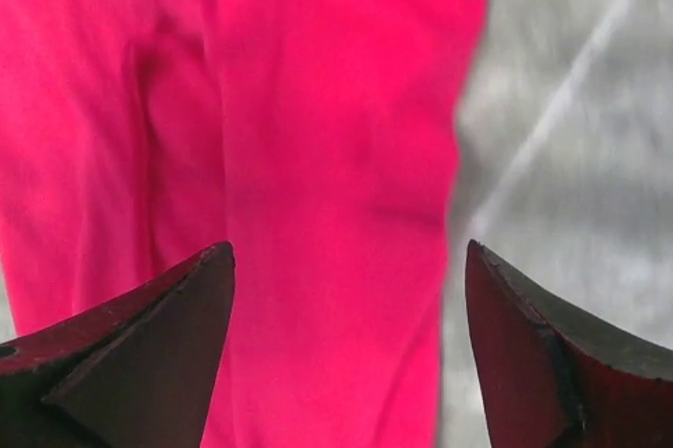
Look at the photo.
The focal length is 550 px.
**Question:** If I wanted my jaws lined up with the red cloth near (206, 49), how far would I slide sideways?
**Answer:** left 5.6 cm

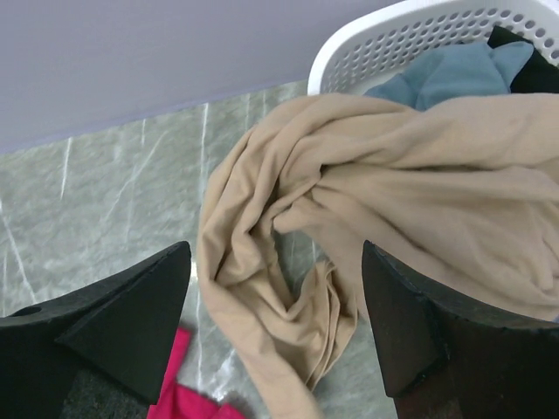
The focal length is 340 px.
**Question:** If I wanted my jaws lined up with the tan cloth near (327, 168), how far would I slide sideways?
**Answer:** right 3.2 cm

